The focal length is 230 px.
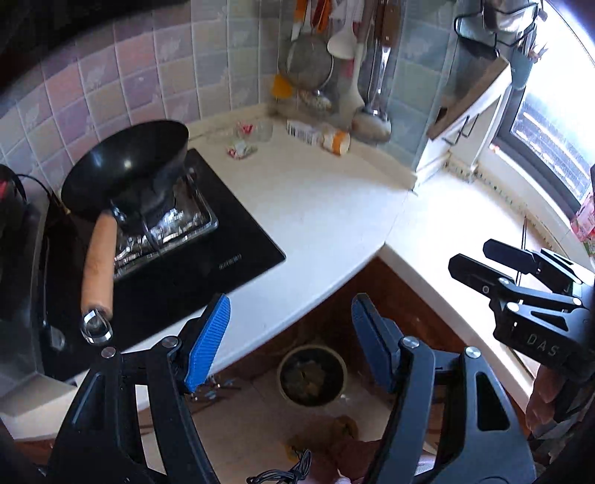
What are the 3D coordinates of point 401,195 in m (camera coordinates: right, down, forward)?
(0.236, -0.087, 0.458)

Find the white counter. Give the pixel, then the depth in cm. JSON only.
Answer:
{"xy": [316, 208], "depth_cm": 41.1}

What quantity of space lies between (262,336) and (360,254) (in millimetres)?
193

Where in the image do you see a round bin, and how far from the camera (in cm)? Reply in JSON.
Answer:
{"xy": [312, 374], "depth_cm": 77.6}

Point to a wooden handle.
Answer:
(99, 267)

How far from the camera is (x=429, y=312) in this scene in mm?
343

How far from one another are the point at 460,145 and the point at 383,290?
1.668 feet

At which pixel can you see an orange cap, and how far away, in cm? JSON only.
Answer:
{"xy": [338, 143], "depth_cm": 51.0}

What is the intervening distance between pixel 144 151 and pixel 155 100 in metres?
0.218

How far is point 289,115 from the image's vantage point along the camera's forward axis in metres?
0.655

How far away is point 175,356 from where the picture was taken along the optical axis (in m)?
0.067

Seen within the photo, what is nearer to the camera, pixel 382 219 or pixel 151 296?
pixel 151 296

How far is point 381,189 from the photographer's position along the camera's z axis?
46.3 centimetres

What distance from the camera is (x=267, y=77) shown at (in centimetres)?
60.2

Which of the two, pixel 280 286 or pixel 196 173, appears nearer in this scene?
pixel 280 286

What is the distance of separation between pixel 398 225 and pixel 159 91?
0.642 meters

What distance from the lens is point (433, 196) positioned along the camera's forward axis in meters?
0.469

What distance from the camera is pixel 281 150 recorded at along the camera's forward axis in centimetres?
53.2

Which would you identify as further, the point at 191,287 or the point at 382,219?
the point at 382,219

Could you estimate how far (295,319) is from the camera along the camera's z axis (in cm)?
30.3

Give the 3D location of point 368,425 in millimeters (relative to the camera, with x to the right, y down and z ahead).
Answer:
(324, 811, 685)

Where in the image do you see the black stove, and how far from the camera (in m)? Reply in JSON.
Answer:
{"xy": [207, 260], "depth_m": 0.320}
